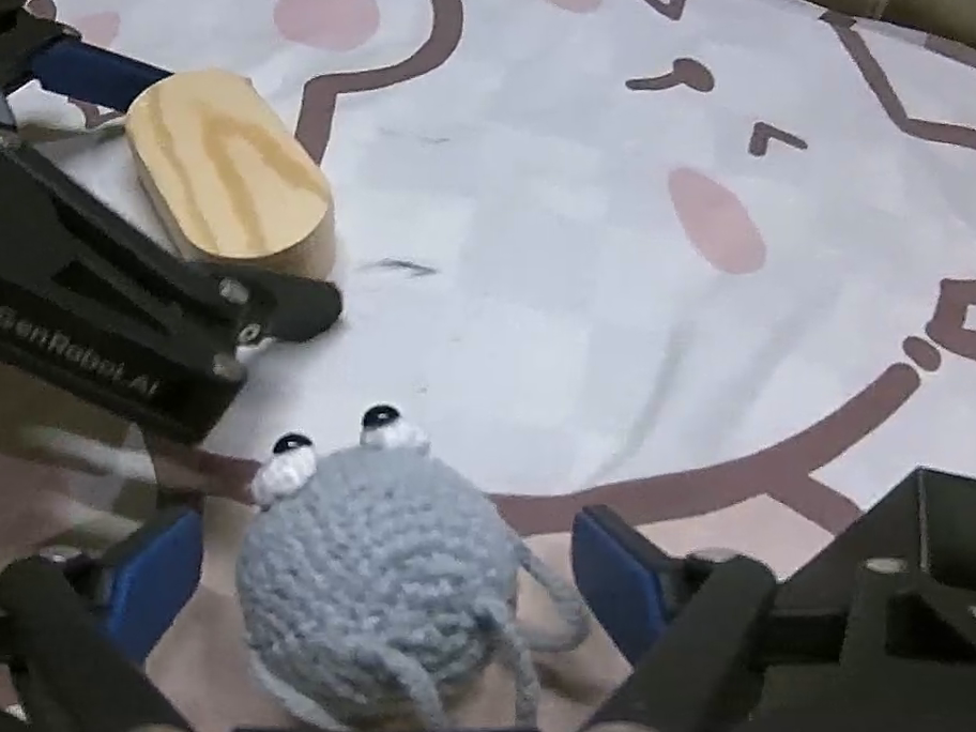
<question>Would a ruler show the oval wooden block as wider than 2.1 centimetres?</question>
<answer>yes</answer>
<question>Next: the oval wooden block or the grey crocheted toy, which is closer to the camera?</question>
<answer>the grey crocheted toy</answer>
